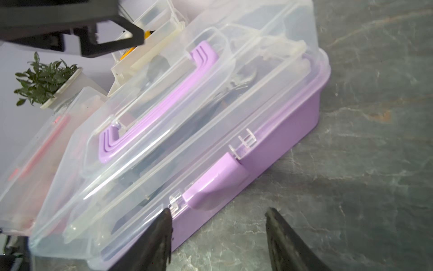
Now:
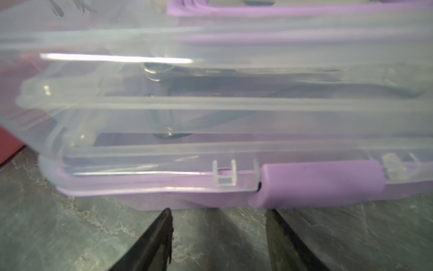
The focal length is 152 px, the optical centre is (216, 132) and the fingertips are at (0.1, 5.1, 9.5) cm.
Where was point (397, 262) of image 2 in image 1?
[314, 176]
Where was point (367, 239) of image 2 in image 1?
[294, 169]
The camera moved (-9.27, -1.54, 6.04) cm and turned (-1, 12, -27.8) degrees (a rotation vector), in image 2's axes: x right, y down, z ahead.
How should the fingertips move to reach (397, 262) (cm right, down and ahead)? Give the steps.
Same point in image 1: (314, 176)
Lens distortion: small
Corrected for the turn = (314, 176) rotated by (1, -12, 27.8) degrees = (247, 199)
Disparity in x = 247 - 397 = -150 px
Pixels from centre = 247 - 216 = 31 px
Depth = (focal length · move right - pixels from centre · move ahead) / disparity = (152 · (-9.27) - 31 · 6.04) / (-150) = (-1409.04 - 187.24) / (-150) = -1596.28 / (-150) = 10.6 cm
Right of the camera ≈ 12.6 cm
Down from the camera ≈ 8.5 cm
From the fingertips = (right, down, depth) - fingertips = (12.6, 8.5, 10.6) - (0.1, 5.1, 9.5) = (12.5, 3.4, 1.1) cm
Would closing now pinch that exact spot? no
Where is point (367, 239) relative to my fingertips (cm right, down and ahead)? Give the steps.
Same point in image 1: (294, 169)
Lens distortion: small
Corrected for the turn = (294, 169) rotated by (1, -12, 27.8) degrees = (235, 187)
Disparity in x = 235 - 367 = -132 px
Pixels from centre = 235 - 216 = 19 px
Depth = (focal length · move right - pixels from centre · move ahead) / disparity = (152 · (-9.27) - 19 · 6.04) / (-132) = (-1409.04 - 114.76) / (-132) = -1523.8 / (-132) = 11.5 cm
Right of the camera ≈ 11.4 cm
Down from the camera ≈ 7.6 cm
From the fingertips = (right, down, depth) - fingertips = (11.4, 7.6, 11.5) - (0.1, 5.1, 9.5) = (11.3, 2.5, 2.0) cm
Would closing now pinch that exact spot? no
